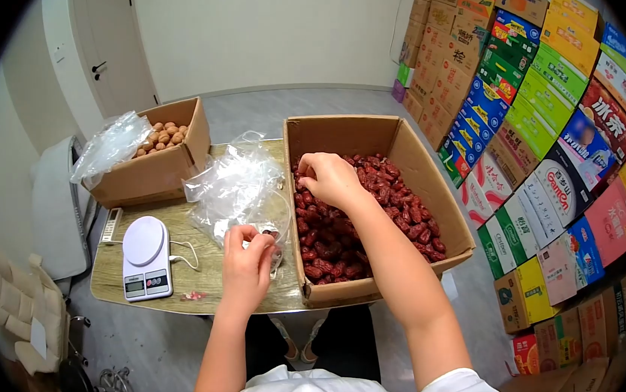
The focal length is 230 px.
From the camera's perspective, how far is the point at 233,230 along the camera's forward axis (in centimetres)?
31.6

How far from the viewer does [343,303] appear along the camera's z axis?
1.486 ft

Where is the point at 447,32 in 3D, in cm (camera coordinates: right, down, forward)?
(116.0, -146.9, 138.9)

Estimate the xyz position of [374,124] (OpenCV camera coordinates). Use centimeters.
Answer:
(17.5, -20.4, 61.8)

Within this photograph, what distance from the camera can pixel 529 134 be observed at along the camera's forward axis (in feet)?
2.799

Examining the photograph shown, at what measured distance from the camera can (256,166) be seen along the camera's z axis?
2.015ft

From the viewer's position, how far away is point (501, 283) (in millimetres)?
1028

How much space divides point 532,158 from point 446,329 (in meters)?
1.299

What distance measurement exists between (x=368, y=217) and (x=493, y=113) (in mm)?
1557

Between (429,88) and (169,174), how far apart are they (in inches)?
86.82

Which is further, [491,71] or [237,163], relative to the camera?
[491,71]

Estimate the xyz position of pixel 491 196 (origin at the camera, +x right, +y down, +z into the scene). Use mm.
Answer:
(1222, -13, 1232)

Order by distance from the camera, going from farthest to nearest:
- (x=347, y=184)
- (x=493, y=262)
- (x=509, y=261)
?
(x=493, y=262)
(x=509, y=261)
(x=347, y=184)

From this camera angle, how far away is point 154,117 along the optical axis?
0.577m

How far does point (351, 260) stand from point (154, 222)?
0.495m

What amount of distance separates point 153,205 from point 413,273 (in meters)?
0.682

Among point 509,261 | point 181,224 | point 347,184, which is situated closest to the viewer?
point 347,184

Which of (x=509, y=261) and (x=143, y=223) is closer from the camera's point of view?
(x=143, y=223)

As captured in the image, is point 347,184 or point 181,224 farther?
point 181,224

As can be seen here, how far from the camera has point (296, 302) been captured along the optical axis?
44.9 cm

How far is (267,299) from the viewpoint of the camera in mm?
457

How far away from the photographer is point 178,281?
45.6 centimetres

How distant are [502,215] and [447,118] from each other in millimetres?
961
